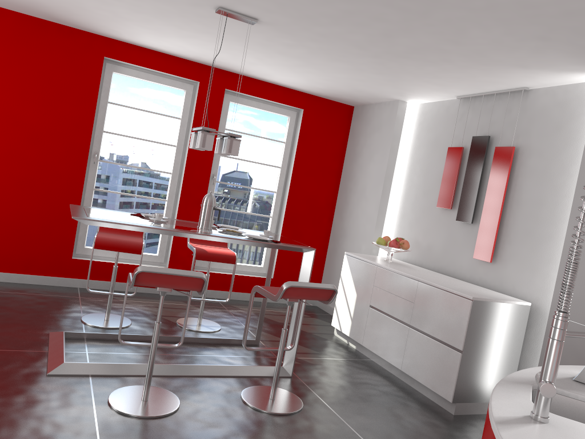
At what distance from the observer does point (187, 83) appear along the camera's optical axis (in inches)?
223

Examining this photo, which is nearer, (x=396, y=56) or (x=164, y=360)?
(x=164, y=360)

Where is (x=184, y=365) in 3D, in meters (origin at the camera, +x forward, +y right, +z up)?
(3.58, -0.76, -1.03)

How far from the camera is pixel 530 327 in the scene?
13.0 feet

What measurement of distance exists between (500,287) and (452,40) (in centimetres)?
208

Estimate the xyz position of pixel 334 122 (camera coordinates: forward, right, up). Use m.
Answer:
(6.35, 0.53, 1.21)

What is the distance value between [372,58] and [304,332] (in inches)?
107

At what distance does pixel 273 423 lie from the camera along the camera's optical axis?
3.04m

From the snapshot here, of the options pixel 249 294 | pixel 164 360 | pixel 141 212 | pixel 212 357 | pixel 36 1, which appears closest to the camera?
pixel 164 360

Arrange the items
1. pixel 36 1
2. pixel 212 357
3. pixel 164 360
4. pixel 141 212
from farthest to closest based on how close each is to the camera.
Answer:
pixel 141 212 → pixel 36 1 → pixel 212 357 → pixel 164 360

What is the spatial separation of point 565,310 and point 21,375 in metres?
3.01

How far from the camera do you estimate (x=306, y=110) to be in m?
6.17

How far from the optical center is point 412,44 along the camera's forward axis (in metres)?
3.69

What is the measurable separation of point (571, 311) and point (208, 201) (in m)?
2.65

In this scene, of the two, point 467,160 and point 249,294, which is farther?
point 249,294

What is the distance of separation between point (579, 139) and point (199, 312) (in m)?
3.49

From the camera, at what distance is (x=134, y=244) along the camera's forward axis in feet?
13.9

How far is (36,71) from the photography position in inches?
194

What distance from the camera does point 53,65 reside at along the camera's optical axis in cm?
499

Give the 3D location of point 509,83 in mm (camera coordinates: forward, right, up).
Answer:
(4212, 1802, 1133)

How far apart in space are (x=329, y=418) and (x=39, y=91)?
13.4ft

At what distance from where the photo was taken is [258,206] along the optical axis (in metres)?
6.19

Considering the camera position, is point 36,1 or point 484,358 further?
point 36,1
